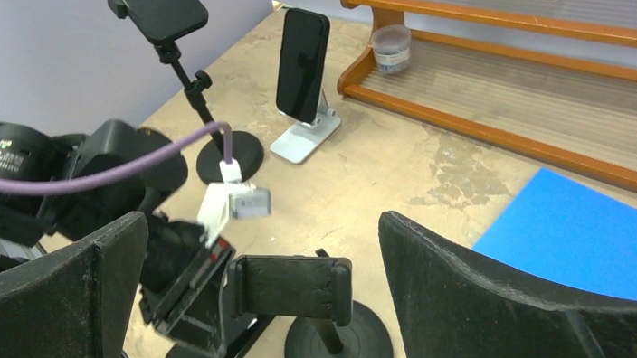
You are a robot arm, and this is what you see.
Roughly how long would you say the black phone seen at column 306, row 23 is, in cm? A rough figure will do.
Probably 15cm.
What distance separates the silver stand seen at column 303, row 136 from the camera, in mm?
About 618mm.
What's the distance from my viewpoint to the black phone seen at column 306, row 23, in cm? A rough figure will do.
About 51cm from the camera.
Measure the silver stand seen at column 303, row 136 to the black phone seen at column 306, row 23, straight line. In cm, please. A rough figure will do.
Estimated: 17cm.
